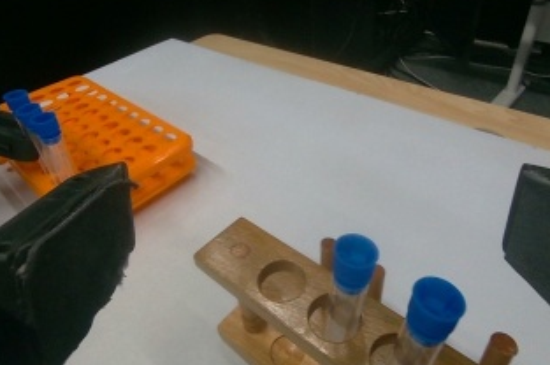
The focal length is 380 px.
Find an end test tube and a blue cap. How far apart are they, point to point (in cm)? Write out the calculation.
End test tube: pixel (355, 250), depth ≈ 14.2 cm
Blue cap: pixel (438, 300), depth ≈ 12.3 cm
Difference in the image plane ≈ 2.6 cm
Depth difference = 14.2 - 12.3 = 1.9 cm
Distance = √(difference in the image plane² + depth difference²) = √(2.6² + 1.9²) = 3.2 cm
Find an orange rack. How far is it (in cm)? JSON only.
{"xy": [113, 132], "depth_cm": 36.9}
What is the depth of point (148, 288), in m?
0.28
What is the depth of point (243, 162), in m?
0.39
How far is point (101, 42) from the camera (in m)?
1.24
